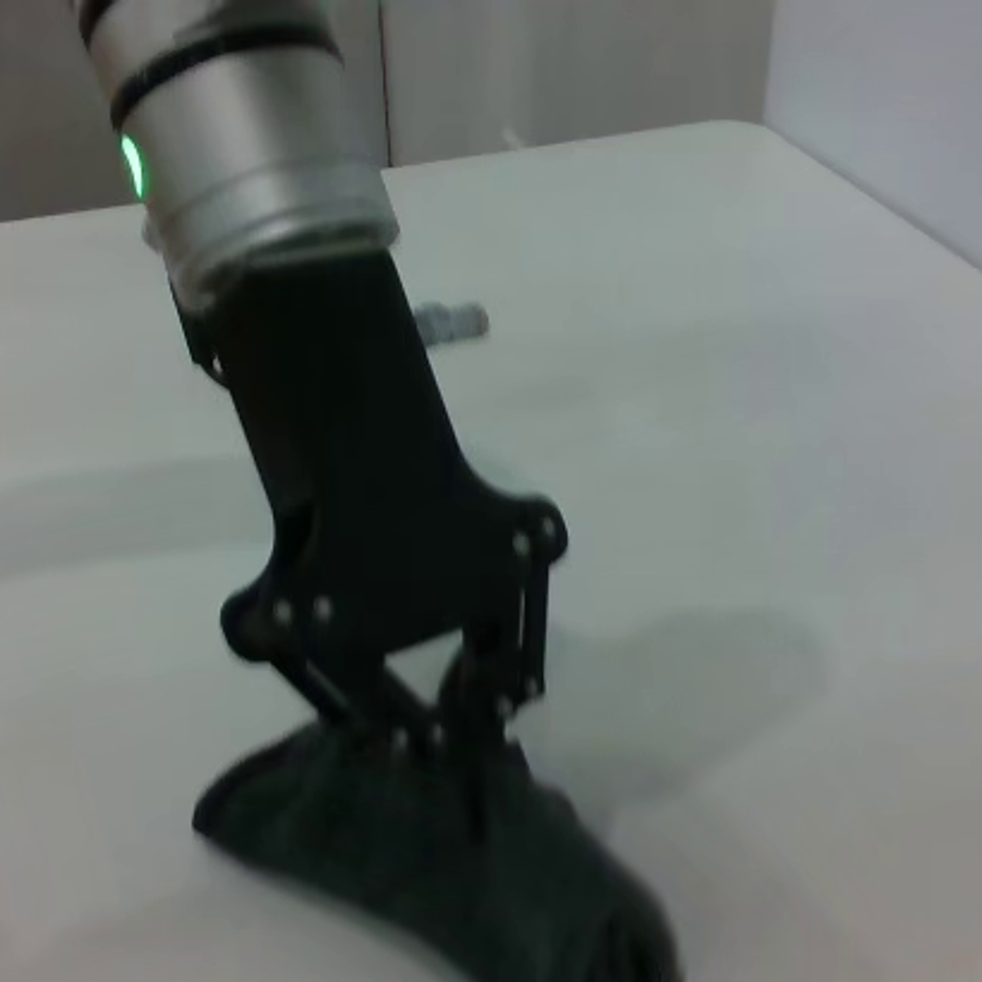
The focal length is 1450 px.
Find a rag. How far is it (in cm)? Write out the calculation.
Location: (453, 880)
Endpoints: (413, 938), (524, 761)
Size in pixels = sqrt((524 - 413)**2 + (938 - 761)**2) = 209 px
Real size ~ 5.3 cm
Distance = focal length * real size / size in pixels = 1450 * 5.3 / 209 = 36.8 cm
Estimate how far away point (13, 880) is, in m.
0.398
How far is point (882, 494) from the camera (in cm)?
53.6
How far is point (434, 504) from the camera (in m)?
0.323
